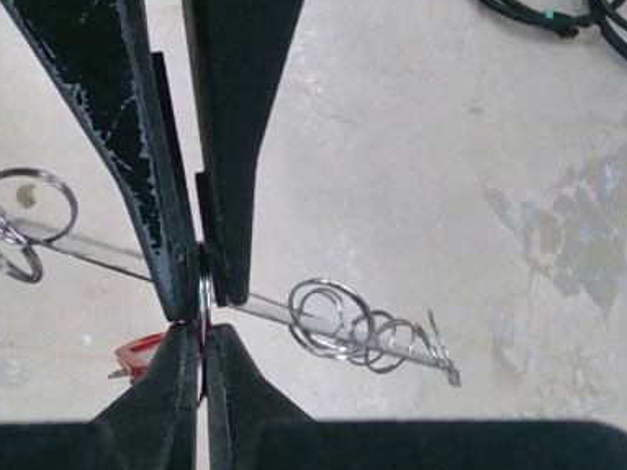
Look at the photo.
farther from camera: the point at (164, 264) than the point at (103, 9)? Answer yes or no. Yes
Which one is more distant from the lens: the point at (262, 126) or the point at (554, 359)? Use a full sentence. Depth comparison of the point at (262, 126) and the point at (554, 359): the farther is the point at (554, 359).
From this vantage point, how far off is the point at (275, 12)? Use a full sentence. The point at (275, 12) lies at roughly 0.097 m from the camera.
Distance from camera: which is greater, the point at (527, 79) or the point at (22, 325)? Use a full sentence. For the point at (527, 79) versus the point at (22, 325), the deeper object is the point at (527, 79).
